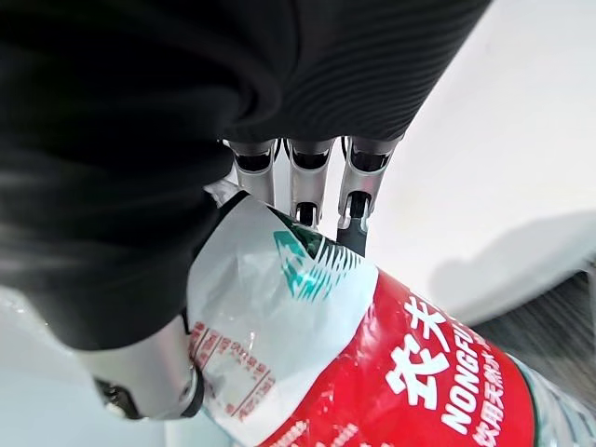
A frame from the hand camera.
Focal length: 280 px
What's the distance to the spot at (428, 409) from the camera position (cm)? Roughly 7.3 cm.
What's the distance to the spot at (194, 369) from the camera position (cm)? Roughly 7.5 cm.
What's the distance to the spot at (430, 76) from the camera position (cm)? Roughly 6.0 cm.
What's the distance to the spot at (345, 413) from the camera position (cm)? Roughly 7.2 cm.
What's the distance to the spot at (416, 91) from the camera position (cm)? Roughly 6.4 cm.
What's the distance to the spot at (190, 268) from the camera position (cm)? Roughly 7.1 cm.
